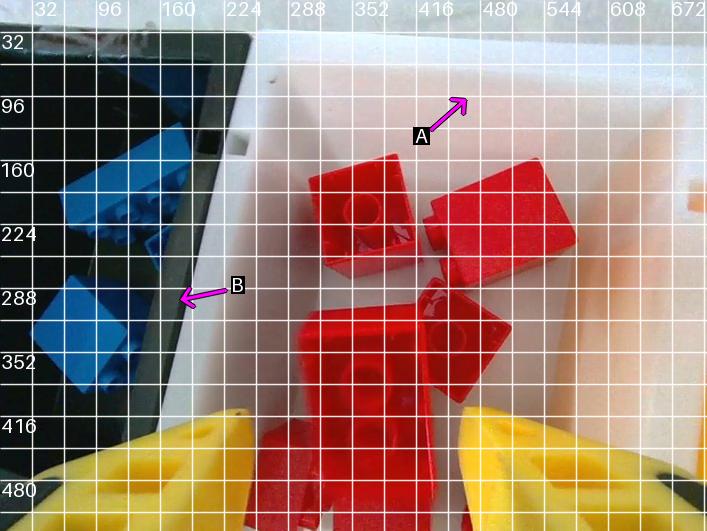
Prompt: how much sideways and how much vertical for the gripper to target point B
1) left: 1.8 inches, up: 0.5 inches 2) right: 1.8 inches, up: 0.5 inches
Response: 1

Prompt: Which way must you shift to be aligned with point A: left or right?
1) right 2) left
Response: 1

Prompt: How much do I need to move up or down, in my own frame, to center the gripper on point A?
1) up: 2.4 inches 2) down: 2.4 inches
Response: 1

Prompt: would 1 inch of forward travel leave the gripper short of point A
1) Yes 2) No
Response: 1

